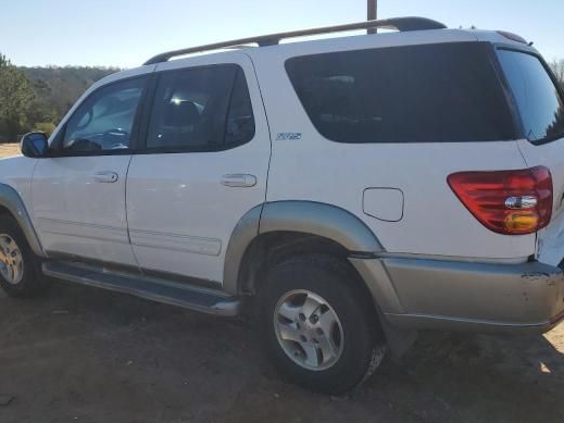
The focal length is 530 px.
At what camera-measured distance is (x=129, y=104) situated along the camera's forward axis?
378 cm

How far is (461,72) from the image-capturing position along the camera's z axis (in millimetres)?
2476

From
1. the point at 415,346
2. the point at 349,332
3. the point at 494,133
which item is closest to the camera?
the point at 494,133

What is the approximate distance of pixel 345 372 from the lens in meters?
2.87

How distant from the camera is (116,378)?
131 inches

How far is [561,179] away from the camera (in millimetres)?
2718

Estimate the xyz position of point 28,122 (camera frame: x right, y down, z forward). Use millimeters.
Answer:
(-15659, -5513, 32441)

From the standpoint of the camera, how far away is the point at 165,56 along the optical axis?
12.2ft

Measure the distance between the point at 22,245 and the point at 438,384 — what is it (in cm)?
362

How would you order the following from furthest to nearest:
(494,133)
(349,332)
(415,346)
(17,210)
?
1. (17,210)
2. (415,346)
3. (349,332)
4. (494,133)

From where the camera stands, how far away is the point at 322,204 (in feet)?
9.04

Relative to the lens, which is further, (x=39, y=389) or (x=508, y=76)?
(x=39, y=389)

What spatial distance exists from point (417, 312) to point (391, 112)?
991 millimetres

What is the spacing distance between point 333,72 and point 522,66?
3.36ft

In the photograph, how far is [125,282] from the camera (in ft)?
12.4

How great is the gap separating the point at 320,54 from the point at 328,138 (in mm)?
493

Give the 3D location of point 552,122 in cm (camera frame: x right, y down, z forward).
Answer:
(153, -51, 300)

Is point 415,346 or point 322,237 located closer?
point 322,237

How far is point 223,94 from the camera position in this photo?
3.26 meters

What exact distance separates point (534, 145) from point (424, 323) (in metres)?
0.99

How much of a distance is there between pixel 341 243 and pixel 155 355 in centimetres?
171

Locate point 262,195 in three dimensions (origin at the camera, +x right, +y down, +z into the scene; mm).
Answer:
(-110, -92, 2967)

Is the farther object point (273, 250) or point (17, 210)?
point (17, 210)
